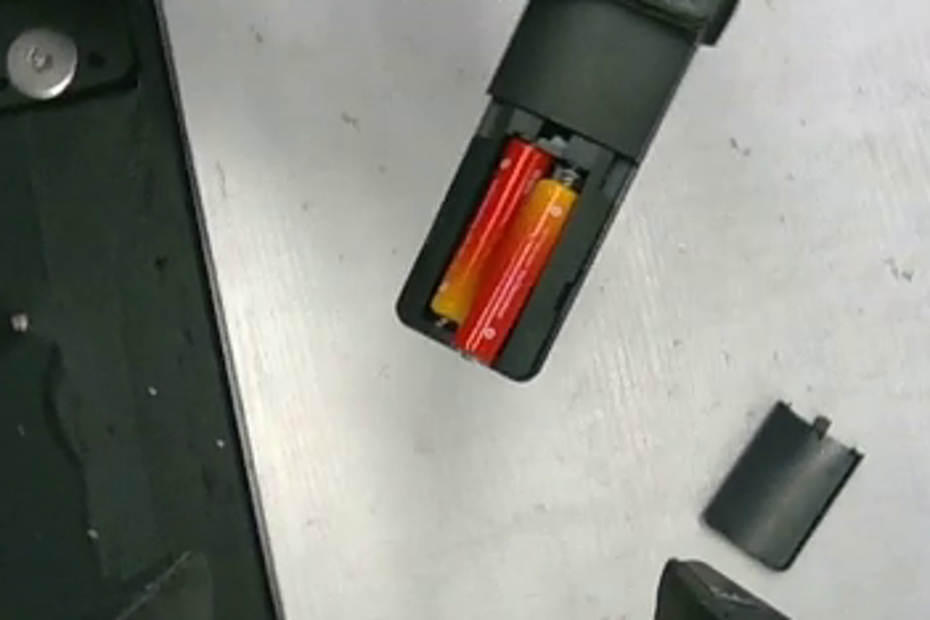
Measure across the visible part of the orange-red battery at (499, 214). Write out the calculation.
Real size ≈ 4.2 cm
Opposite edges: (450, 319), (532, 147)
Size in the image = sqrt((532 - 450)^2 + (319 - 147)^2) = 191 px
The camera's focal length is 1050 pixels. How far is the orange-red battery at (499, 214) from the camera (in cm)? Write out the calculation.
Depth = focal length * real size / size in the image = 1050 * 4.2 / 191 = 23.1 cm
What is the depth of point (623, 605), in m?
0.40
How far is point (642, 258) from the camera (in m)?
0.41
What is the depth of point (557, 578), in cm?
40.4
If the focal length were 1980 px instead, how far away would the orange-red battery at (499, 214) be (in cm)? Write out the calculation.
Depth = focal length * real size / size in the image = 1980 * 4.2 / 191 = 43.5 cm
